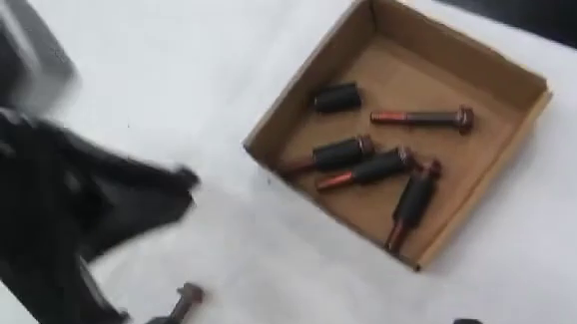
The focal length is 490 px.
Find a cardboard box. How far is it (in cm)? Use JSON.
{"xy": [409, 62], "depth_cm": 38.5}
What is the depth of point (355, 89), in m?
0.37
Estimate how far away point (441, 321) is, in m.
0.34
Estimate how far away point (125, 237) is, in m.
0.25
